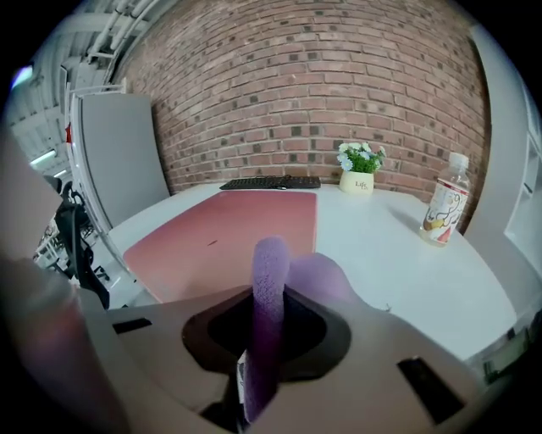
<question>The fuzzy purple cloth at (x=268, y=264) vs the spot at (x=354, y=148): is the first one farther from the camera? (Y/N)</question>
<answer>N</answer>
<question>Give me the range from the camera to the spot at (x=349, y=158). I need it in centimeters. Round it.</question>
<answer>It's roughly 36 cm from the lens.</answer>
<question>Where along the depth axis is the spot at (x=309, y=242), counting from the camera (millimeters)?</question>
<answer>Estimated at 206 mm.</answer>
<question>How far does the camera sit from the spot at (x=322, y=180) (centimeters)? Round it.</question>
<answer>It's about 56 cm away.</answer>
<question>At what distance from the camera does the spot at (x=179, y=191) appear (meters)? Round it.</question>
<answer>Around 0.89 m.</answer>
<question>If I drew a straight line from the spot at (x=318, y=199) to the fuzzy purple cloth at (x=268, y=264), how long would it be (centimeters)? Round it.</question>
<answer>Around 33 cm.</answer>
